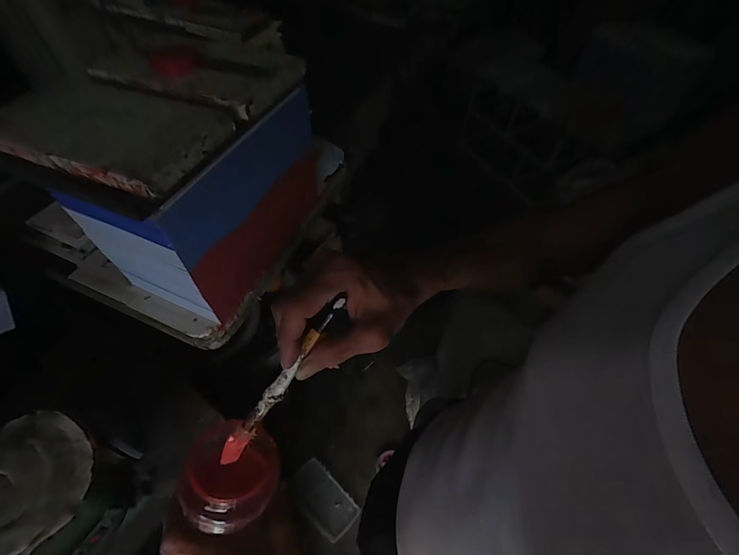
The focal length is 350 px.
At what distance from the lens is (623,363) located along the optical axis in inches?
7.51

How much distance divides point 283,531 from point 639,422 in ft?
4.33

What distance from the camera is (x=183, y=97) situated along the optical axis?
1.618 feet

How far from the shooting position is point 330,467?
1.36 metres

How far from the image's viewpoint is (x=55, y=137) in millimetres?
413

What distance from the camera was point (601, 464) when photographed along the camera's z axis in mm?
184

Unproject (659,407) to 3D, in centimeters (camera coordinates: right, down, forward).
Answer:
(13.6, 6.1, 16.6)

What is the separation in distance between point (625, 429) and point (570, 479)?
0.154 feet

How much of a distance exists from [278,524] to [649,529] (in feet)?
4.25

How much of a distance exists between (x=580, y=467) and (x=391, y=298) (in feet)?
0.49

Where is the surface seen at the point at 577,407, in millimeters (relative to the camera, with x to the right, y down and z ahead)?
(124, 77, 211)

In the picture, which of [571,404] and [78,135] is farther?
[78,135]

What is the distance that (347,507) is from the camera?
48.70 inches

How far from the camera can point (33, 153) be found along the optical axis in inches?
16.48

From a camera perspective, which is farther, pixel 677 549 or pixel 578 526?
pixel 578 526

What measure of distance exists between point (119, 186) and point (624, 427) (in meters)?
0.49

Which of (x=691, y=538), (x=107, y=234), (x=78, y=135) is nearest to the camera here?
(x=691, y=538)

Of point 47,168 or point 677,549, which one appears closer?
point 677,549

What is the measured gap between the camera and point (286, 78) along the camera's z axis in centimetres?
53.3

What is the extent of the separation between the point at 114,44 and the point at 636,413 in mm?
1026

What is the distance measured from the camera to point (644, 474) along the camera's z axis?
0.16m

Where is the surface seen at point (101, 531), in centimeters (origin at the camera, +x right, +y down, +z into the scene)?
(-44.8, 42.4, 59.2)

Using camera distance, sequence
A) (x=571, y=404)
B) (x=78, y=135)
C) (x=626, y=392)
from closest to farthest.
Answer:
(x=626, y=392), (x=571, y=404), (x=78, y=135)
